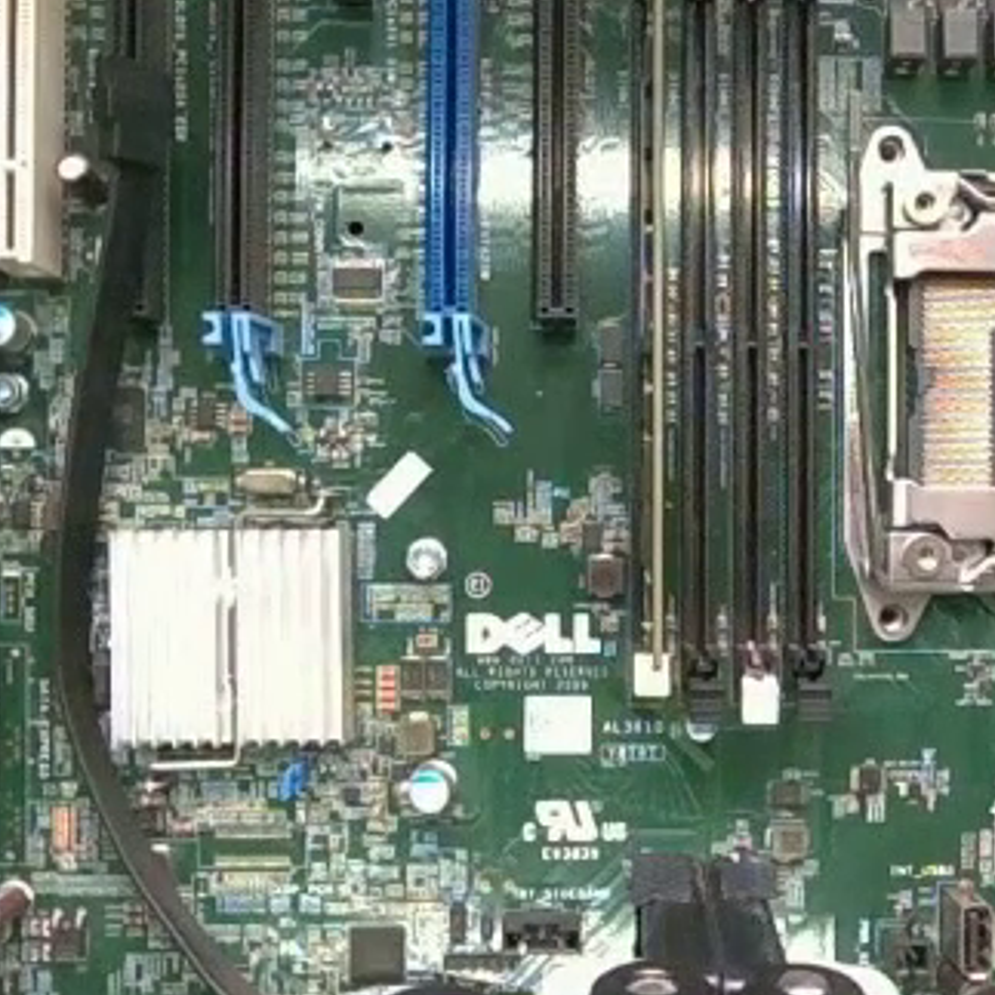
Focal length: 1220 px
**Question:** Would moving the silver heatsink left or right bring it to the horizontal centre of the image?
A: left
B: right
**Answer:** B: right

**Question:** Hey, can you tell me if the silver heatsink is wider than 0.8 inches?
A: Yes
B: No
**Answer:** A: Yes

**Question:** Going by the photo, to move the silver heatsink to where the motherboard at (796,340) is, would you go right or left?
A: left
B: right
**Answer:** B: right

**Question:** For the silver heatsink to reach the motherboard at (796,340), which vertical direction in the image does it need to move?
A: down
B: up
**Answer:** B: up

